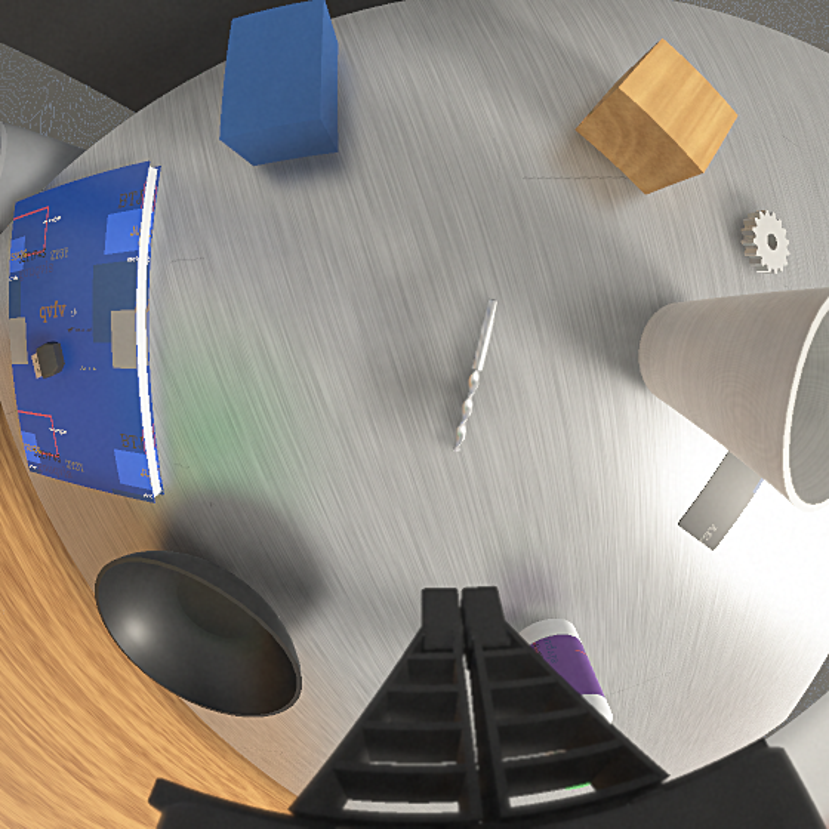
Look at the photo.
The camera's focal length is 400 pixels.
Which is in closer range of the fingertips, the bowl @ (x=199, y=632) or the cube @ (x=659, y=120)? closer: the cube
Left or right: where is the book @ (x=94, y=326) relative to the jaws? From what I can see, left.
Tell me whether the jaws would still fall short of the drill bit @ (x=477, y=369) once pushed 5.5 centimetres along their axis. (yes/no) yes
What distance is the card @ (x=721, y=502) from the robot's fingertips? Estimated at 22 centimetres.
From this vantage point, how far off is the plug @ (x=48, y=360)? That's 15 centimetres.
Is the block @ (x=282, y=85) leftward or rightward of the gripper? My answer: left.
